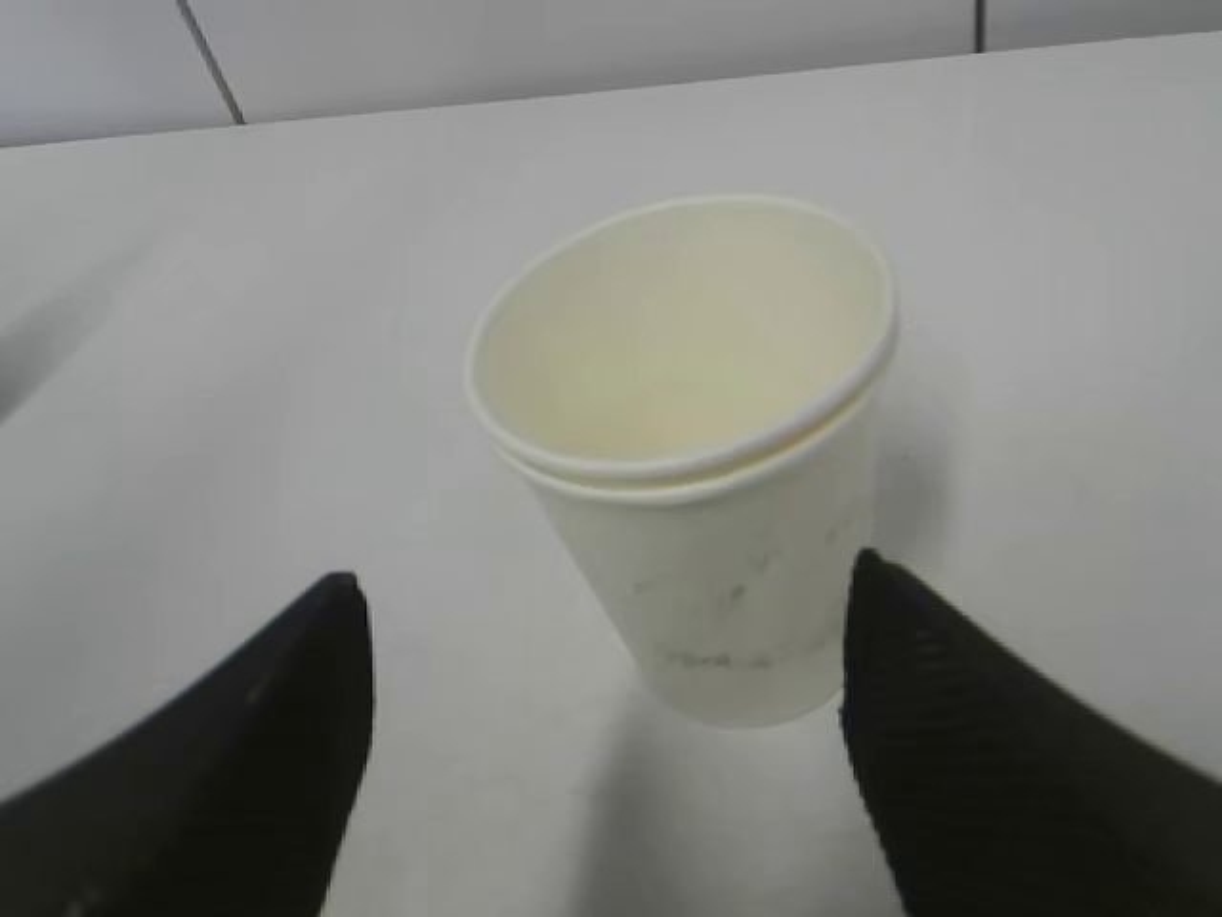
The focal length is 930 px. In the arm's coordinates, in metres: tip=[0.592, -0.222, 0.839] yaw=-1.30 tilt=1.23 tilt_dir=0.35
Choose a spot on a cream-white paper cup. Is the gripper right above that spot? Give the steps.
Cream-white paper cup: pixel (697, 461)
Where the gripper would land: (694, 865)
Offset right in the picture ≈ 0.014 m
Offset up in the picture ≈ 0.022 m
Picture right, in the arm's axes = (cos(yaw), sin(yaw)) = (cos(-1.30), sin(-1.30)) = (0.267, -0.964)
Picture up, in the arm's axes = (-sin(yaw), cos(yaw)) = (0.964, 0.267)
Move = offset right * picture right + offset up * picture up = 0.014 * (0.267, -0.964) + 0.022 * (0.964, 0.267) = (0.025, -0.008) m
Goal = tip + move = (0.592, -0.222) + (0.025, -0.008) = (0.617, -0.230) m
Length of the move = sqrt(0.025^2 + (-0.008)^2) = 0.026 m
Lined up (within 0.02 m)? 0.026 >= 0.02, so no
